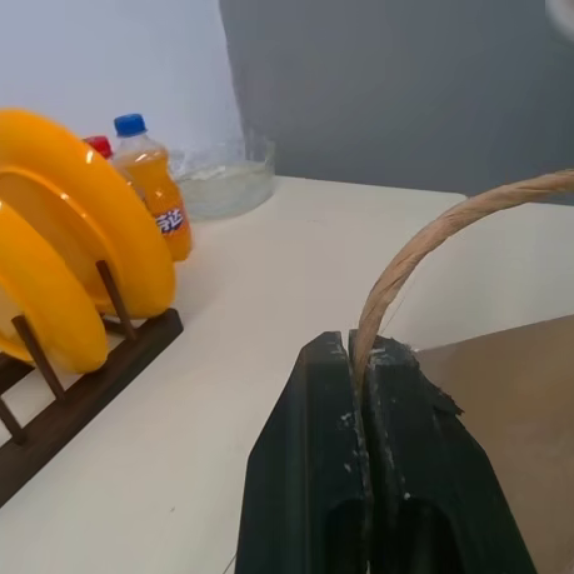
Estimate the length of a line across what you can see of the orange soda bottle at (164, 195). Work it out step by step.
Actual span ≈ 14.3 cm
Edges: (116, 119), (191, 238)
Span in pixels = √((191 − 116)² + (238 − 119)²) = 141 px
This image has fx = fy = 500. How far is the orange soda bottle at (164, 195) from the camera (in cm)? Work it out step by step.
Depth = focal length × actual span / span in pixels = 500 × 14.3 / 141 = 50.7 cm
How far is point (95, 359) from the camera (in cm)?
35.6
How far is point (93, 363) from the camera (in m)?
0.36
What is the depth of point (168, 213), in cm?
52.1
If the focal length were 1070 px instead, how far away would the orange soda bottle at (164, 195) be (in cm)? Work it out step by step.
Depth = focal length × actual span / span in pixels = 1070 × 14.3 / 141 = 108.5 cm
